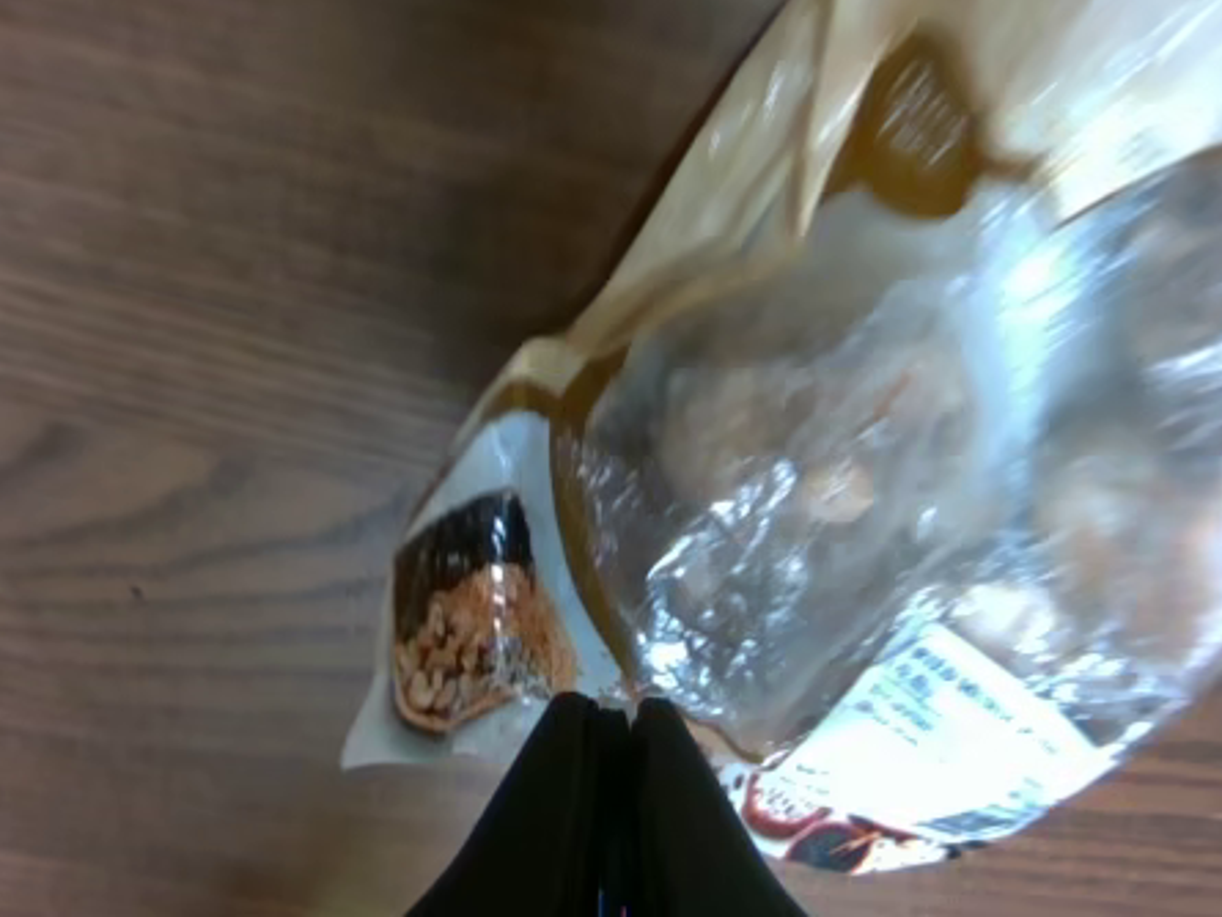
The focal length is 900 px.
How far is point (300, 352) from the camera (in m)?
0.147
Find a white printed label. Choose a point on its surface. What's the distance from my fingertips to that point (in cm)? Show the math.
Where the fingertips would meet: at (603, 740), depth ≈ 9.5 cm
White printed label: at (943, 753), depth ≈ 14.6 cm
Forward = object depth - fingertip depth = 14.6 - 9.5 = 5.1 cm
Right of the fingertips ≈ 5.5 cm
Down from the fingertips ≈ 2.0 cm
Distance = √(forward² + right² + down²) = √(5.1² + 5.5² + 2.0²) = 7.8 cm
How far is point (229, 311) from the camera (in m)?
0.145
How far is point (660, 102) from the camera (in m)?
0.127
